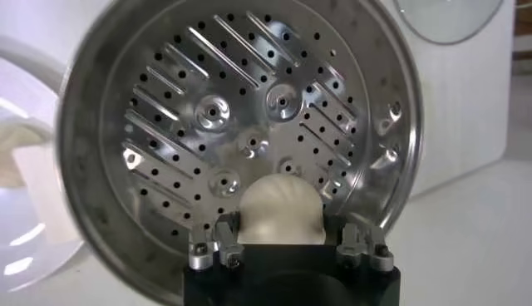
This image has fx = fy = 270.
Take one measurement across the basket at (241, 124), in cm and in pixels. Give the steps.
Real size ≈ 29.6 cm
Edges: (59, 152), (419, 152)
Size in the image = 419 - 59 = 360 px
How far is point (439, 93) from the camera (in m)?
0.54
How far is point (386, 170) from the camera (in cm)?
29.4
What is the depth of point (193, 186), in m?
0.28
